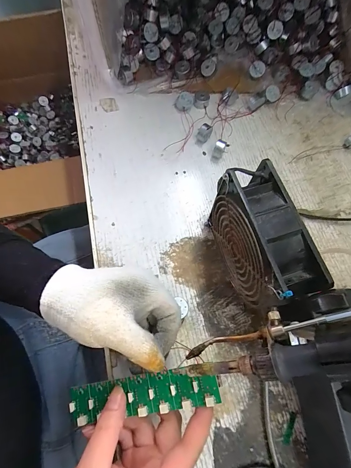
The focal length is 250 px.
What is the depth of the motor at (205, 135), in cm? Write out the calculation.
Edge pixels: (208, 124), (198, 145)
Physical size ≈ 3.4 cm
Apparent size = √((208 − 198)² + (145 − 124)²) = 23 px
Distance = focal length × physical size / apparent size = 250 × 3.4 / 23 = 37.0 cm
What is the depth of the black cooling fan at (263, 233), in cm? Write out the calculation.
Edge pixels: (227, 169), (290, 297)
Physical size ≈ 14.7 cm
Apparent size = √((290 − 227)² + (297 − 169)²) = 143 px
Distance = focal length × physical size / apparent size = 250 × 14.7 / 143 = 25.7 cm
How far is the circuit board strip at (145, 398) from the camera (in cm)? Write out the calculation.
Edge pixels: (69, 408), (219, 384)
Physical size ≈ 13.2 cm
Apparent size = √((219 − 69)² + (408 − 384)²) = 152 px
Distance = focal length × physical size / apparent size = 250 × 13.2 / 152 = 21.7 cm
